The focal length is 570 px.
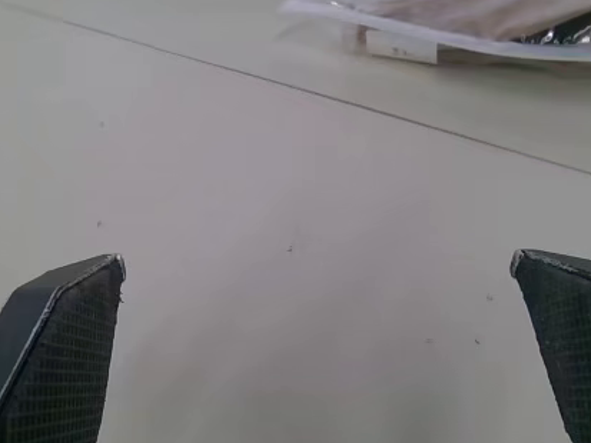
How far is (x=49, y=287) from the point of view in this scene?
73 mm

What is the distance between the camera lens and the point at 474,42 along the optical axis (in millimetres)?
292

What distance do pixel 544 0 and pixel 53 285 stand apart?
0.954 ft

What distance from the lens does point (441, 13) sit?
1.023 ft

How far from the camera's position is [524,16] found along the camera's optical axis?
28.9 centimetres

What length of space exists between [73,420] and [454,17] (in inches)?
11.47

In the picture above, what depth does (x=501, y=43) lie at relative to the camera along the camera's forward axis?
11.36 inches

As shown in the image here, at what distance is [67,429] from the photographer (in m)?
0.069

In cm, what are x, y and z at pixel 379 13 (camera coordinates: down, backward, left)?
(-11.4, -31.9, -4.5)

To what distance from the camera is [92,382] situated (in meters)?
0.080

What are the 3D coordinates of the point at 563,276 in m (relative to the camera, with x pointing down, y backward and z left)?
(0.009, -0.091, -0.041)

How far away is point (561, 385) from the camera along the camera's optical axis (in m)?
0.090

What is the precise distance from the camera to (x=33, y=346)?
0.063 metres

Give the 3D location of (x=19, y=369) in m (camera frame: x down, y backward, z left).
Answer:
(0.016, -0.059, 0.031)
